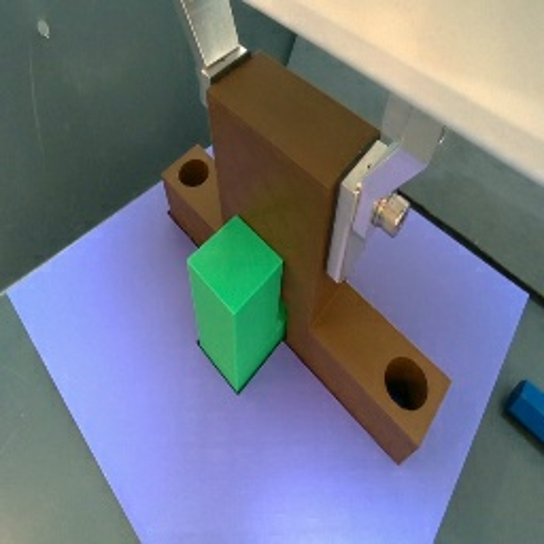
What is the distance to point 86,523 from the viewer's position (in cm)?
18.5

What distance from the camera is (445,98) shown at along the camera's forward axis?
0.218ft

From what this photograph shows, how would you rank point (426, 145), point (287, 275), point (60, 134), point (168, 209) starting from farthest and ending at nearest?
point (60, 134), point (168, 209), point (287, 275), point (426, 145)

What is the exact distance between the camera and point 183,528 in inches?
5.54

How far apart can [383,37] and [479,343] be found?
172 mm

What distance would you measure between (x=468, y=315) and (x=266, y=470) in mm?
142

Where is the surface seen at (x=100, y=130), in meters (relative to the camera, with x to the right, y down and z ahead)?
(-0.139, -0.089, 0.276)

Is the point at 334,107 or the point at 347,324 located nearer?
the point at 334,107

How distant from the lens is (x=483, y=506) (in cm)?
20.1

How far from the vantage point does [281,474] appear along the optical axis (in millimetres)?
153

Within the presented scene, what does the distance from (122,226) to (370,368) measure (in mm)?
171

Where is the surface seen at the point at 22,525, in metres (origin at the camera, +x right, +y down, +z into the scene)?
(-0.135, 0.106, 0.183)

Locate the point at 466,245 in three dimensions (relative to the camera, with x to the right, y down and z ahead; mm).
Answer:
(186, -18, 305)

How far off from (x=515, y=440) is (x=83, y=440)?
0.28m

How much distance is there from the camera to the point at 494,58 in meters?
0.06

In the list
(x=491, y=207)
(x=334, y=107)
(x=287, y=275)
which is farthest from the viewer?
(x=491, y=207)

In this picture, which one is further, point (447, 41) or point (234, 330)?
point (234, 330)

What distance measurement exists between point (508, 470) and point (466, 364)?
7.7cm

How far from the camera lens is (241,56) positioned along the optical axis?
0.436ft

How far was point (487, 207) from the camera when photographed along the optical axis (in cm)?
29.3

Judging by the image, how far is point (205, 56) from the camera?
128 mm

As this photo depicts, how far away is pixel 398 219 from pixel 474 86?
0.04 meters

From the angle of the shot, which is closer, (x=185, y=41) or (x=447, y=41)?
(x=447, y=41)
